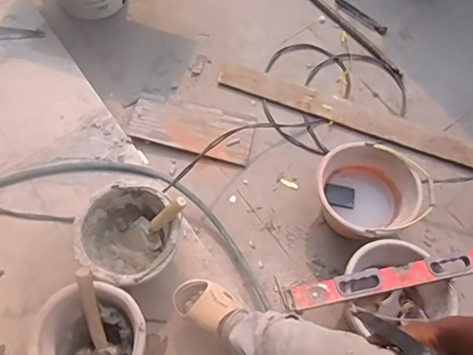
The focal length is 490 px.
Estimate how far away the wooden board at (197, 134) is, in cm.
157.7
